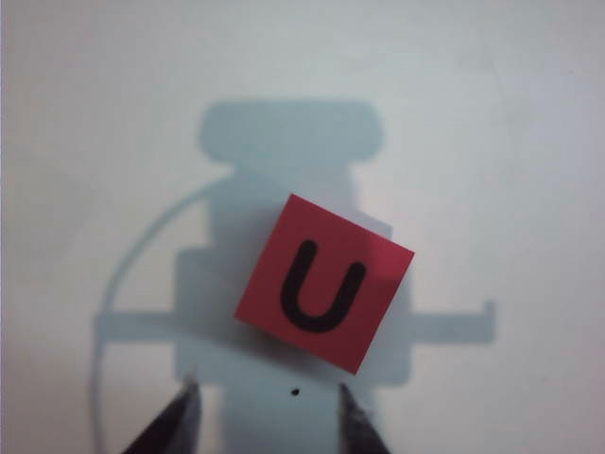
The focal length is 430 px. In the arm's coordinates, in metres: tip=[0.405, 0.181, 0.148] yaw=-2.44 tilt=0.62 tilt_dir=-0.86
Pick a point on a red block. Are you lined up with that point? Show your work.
Red block: pixel (326, 278)
Going straight down, the gripper lands at: (286, 339)
Gap right in the image ≈ 0.014 m
Gap up in the image ≈ 0.022 m
Image right, in the arm's axes = (cos(yaw), sin(yaw)) = (cos(-2.44), sin(-2.44)) = (-0.764, -0.645)
Image up, in the arm's axes = (-sin(yaw), cos(yaw)) = (0.645, -0.764)
Move = gap right × image right + gap up × image up = 0.014 × (-0.764, -0.645) + 0.022 × (0.645, -0.764) = (0.003, -0.026) m
New position = tip + move = (0.405, 0.181) + (0.003, -0.026) = (0.408, 0.155) m
Length of the move = √(0.003² + (-0.026)²) = 0.026 m
Lined up (within 0.02 m)? 0.026 ≥ 0.02, so no
